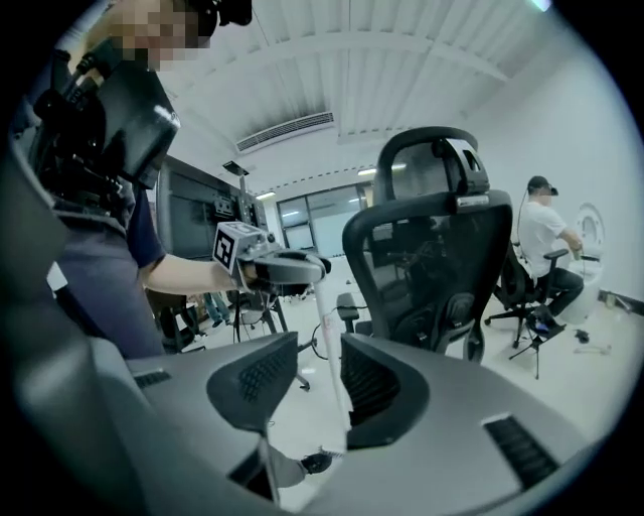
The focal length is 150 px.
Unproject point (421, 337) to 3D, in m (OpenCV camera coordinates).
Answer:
(0.301, 0.244, 0.371)

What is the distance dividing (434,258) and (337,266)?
342.1cm

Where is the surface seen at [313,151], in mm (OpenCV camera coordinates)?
(-111, -1743, 2264)

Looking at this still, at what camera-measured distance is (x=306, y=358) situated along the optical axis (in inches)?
53.09

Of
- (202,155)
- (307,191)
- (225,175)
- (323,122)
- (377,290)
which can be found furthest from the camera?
(307,191)

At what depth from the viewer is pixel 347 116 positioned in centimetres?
184.1

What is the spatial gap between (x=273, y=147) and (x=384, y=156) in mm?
2258

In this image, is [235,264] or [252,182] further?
[252,182]

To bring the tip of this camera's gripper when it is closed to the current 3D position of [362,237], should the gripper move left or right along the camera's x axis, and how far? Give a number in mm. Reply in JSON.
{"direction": "right", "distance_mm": 88}

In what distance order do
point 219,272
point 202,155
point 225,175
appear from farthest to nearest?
point 225,175, point 202,155, point 219,272

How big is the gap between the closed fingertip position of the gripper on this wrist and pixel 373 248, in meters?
0.23

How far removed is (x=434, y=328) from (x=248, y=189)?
4.07 meters

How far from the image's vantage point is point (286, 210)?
448.6 cm

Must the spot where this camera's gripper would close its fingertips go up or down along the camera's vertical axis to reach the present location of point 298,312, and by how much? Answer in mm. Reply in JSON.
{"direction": "down", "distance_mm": 935}

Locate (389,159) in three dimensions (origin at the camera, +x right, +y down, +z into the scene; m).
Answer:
(0.150, -0.205, 0.277)

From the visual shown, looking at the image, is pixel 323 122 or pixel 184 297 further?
pixel 323 122

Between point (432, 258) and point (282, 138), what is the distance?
227.7 centimetres

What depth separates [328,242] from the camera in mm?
4462

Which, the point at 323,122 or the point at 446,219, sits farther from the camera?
the point at 323,122

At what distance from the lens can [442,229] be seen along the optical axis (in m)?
0.29

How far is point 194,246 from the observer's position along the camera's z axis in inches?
26.98

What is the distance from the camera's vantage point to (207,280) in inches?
10.18

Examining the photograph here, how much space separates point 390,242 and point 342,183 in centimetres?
425.3

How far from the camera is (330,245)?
4.46 m

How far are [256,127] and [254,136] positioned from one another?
0.869 ft

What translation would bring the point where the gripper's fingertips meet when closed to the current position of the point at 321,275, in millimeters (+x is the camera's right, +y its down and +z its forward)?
(9, -25, 102)

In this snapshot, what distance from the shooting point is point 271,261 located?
0.21 meters
